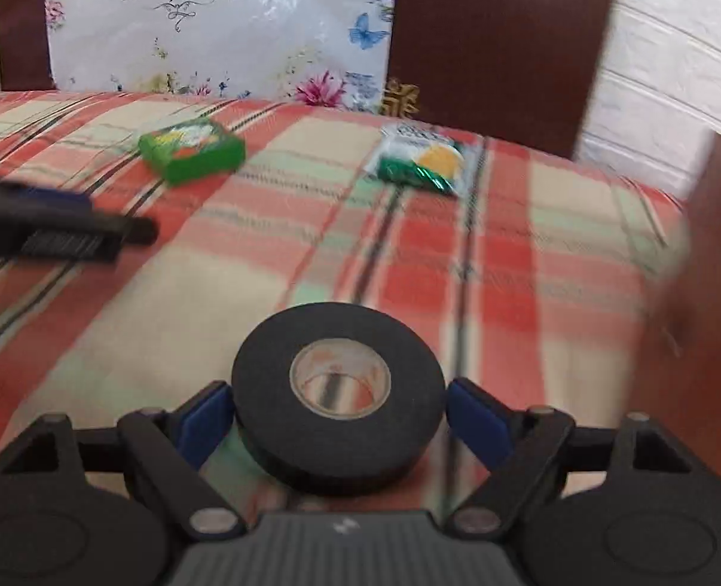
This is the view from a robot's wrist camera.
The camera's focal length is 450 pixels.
What's the distance from my viewpoint to the plaid bedsheet at pixel (543, 244), in centimetres?
Answer: about 25.2 centimeters
Quick one: depth of the green box, in centimetres?
Answer: about 25.7 centimeters
Give a pixel on a headboard, and its distance along the optical axis in centimetres.
Answer: (501, 11), 32.1 centimeters
Locate a green-white snack packet and estimate the distance from the camera (centimetres).
Answer: (421, 160), 28.2 centimeters
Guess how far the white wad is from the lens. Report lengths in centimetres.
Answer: not in this picture
